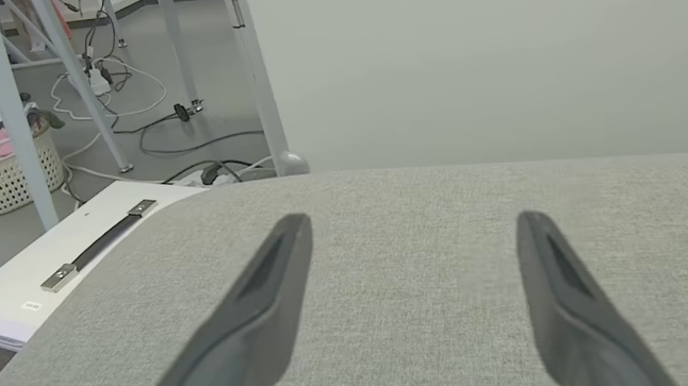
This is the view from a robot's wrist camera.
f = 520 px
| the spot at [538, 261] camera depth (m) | 0.090 |
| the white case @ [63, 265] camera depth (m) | 0.736 |
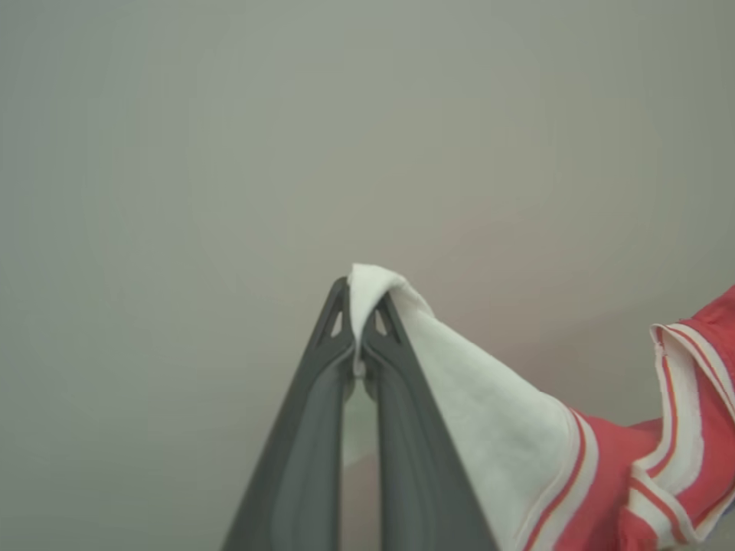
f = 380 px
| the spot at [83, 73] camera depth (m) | 0.213 |
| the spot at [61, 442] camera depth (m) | 0.321 |
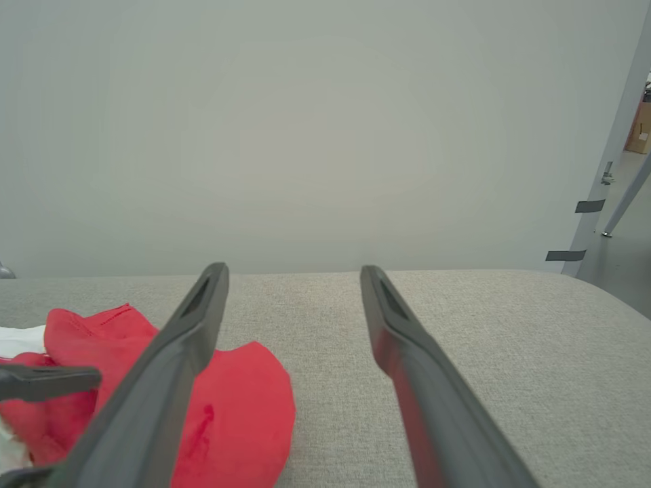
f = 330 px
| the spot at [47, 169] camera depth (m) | 0.560 |
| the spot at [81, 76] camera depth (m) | 0.489 |
